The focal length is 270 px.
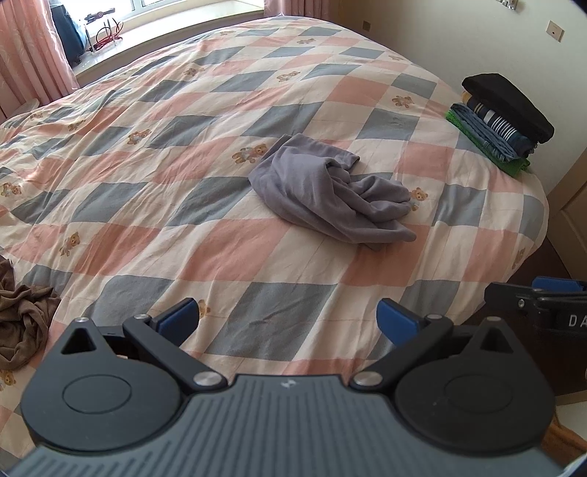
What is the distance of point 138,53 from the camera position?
1256mm

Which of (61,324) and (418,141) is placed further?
(418,141)

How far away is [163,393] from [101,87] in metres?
1.195

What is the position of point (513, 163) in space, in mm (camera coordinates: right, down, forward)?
(625, -206, 561)

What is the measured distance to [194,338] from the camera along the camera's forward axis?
1.279 ft

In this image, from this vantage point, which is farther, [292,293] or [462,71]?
[462,71]

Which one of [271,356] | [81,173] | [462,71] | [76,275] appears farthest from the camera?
[462,71]

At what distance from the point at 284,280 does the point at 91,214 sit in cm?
45.5

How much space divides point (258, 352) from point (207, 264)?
17.1cm

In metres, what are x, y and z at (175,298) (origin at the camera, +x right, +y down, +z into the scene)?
(-0.183, 0.099, 0.421)

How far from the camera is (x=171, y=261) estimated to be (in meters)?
0.459

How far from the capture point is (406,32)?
147.2cm

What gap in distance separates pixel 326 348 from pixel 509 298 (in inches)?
11.16

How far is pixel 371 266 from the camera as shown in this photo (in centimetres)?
44.7

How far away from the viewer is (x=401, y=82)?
0.712 m

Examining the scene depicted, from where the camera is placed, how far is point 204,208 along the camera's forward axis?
521 millimetres

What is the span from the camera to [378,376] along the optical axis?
6.3 centimetres

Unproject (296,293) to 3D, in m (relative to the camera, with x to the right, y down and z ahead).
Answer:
(0.012, 0.085, 0.419)

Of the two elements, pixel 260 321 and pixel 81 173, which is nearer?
pixel 260 321

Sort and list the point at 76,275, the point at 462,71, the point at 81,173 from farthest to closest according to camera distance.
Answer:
the point at 462,71 → the point at 81,173 → the point at 76,275

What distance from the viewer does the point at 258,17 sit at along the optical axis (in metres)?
1.476

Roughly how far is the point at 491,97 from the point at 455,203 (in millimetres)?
345

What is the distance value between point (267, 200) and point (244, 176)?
10.3 centimetres
